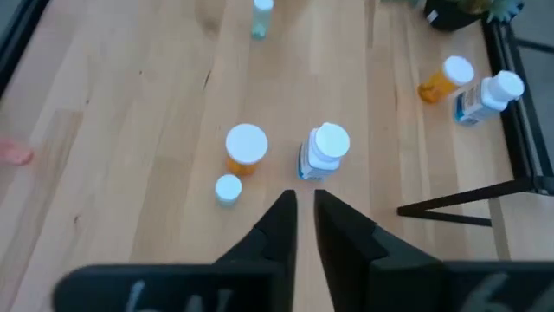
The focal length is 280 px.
Input: Could you estimate how far the small greenish bottle at (264,13) is from the camera?
Output: 38.4 centimetres.
Input: Determine if the white bottle at (481,102) is positioned left of the end effector. Reply YES or NO.
Output: NO
Input: Checking alignment with the white cap at (247,139): does the arm go left or right?
Output: Pretty sure it's left.
Input: Does aligning the hand with the small white-capped medicine bottle at (228,185) involve moving right? Reply YES or NO.
Output: NO
Input: Is the small greenish bottle at (264,13) left or right of the gripper, and by how much?
Output: From here, 2.9 centimetres left.
